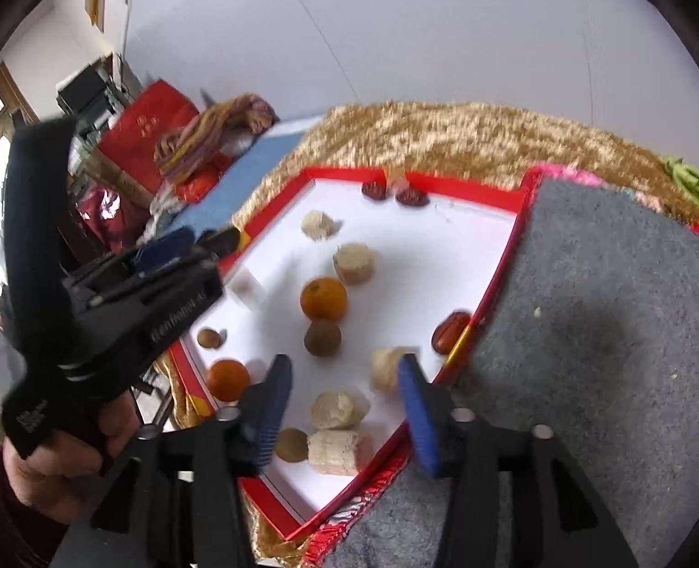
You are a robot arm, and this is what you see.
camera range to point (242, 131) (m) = 0.603
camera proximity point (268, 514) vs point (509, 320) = point (268, 514)
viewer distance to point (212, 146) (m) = 0.548
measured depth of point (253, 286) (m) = 0.257
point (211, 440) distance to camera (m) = 0.063
